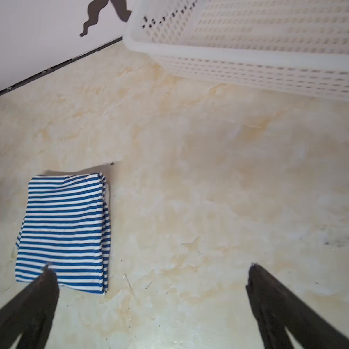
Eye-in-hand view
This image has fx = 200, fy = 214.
(1) Can you confirm the white perforated basket seen at (274, 57) lies to the right of the end effector? Return a boolean.
Solution: True
